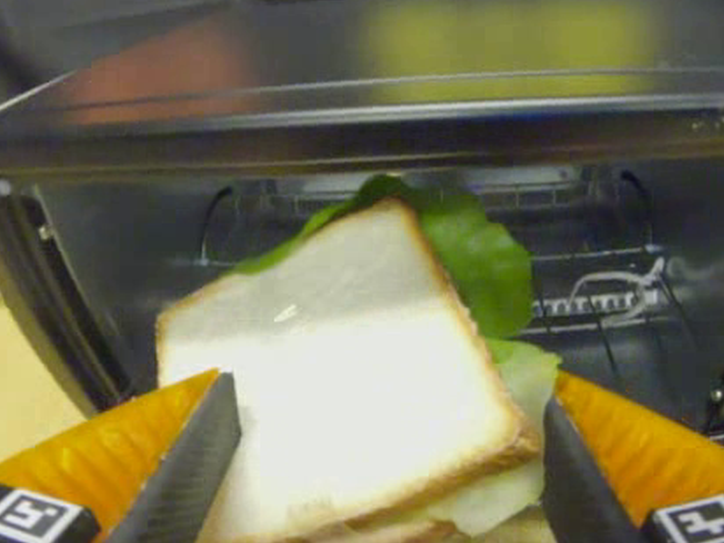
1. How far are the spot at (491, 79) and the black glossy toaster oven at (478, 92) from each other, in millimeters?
About 11 mm.
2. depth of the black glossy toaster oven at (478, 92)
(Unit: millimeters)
About 116 mm.
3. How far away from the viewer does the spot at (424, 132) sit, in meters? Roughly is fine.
About 0.11 m.
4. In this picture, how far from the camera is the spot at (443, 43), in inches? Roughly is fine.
About 7 in.
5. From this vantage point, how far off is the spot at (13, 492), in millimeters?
About 79 mm.
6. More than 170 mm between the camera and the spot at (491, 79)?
No.
